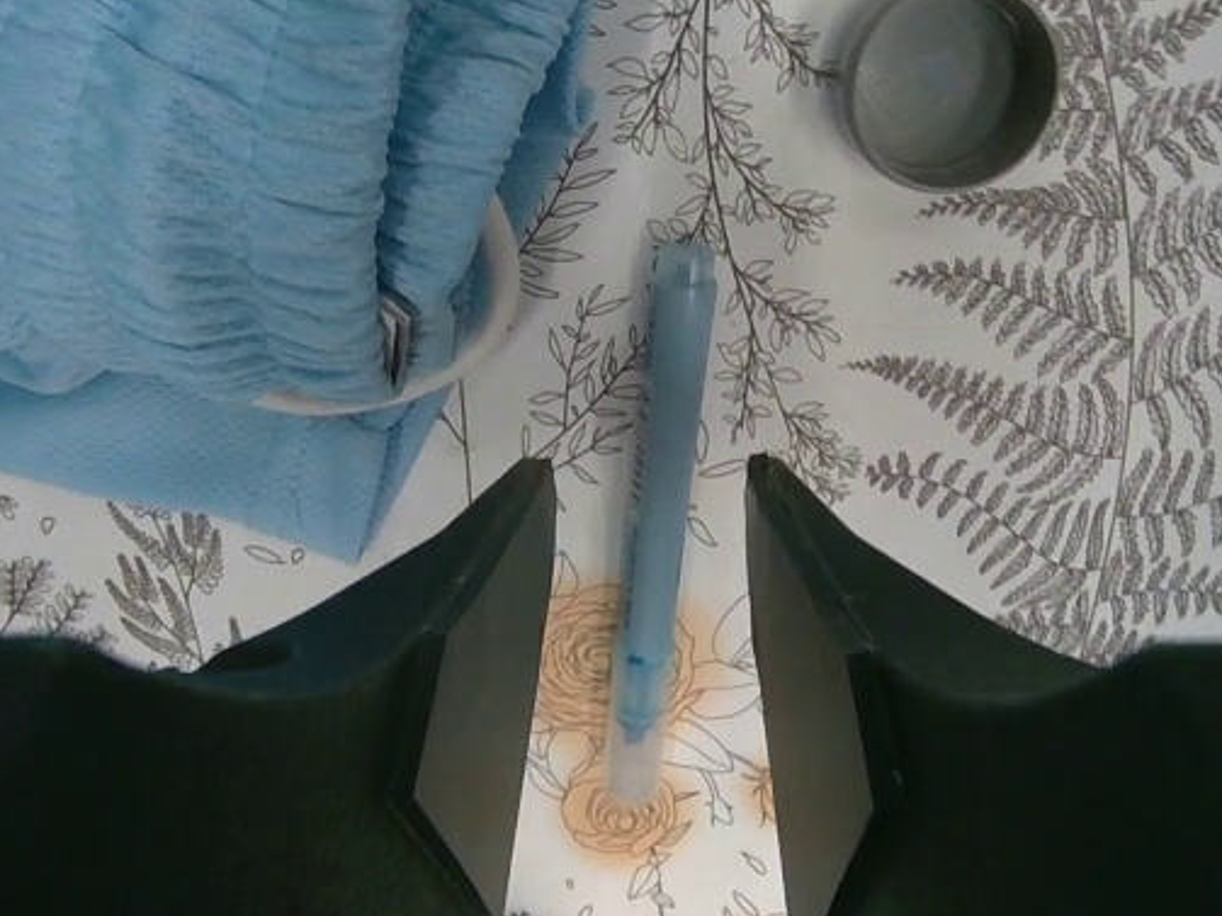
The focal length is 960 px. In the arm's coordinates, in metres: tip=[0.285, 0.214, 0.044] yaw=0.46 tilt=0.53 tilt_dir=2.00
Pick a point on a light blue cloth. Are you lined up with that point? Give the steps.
Light blue cloth: pixel (244, 40)
Spot straight below the gripper: (647, 422)
Gap right in the picture ~ -0.043 m
Gap up in the picture ~ 0.066 m
Picture right, in the arm's axes = (cos(yaw), sin(yaw)) = (cos(0.46), sin(0.46)) = (0.896, 0.444)
Picture up, in the arm's axes = (-sin(yaw), cos(yaw)) = (-0.444, 0.896)
Move = gap right * picture right + gap up * picture up = -0.043 * (0.896, 0.444) + 0.066 * (-0.444, 0.896) = (-0.068, 0.040) m
Goal = tip + move = (0.285, 0.214) + (-0.068, 0.040) = (0.217, 0.254) m
Distance to move = sqrt((-0.068)**2 + 0.040**2) = 0.079 m
Lined up (within 0.02 m)? 0.079 >= 0.02, so no
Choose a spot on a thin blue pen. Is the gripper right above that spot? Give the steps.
Thin blue pen: pixel (686, 268)
Spot straight below the gripper: (647, 422)
Gap right in the picture ~ 0.006 m
Gap up in the picture ~ 0.028 m
Picture right, in the arm's axes = (cos(yaw), sin(yaw)) = (cos(0.46), sin(0.46)) = (0.896, 0.444)
Picture up, in the arm's axes = (-sin(yaw), cos(yaw)) = (-0.444, 0.896)
Move = gap right * picture right + gap up * picture up = 0.006 * (0.896, 0.444) + 0.028 * (-0.444, 0.896) = (-0.007, 0.028) m
Goal = tip + move = (0.285, 0.214) + (-0.007, 0.028) = (0.278, 0.242) m
Distance to move = sqrt((-0.007)**2 + 0.028**2) = 0.029 m
Lined up (within 0.02 m)? 0.029 >= 0.02, so no
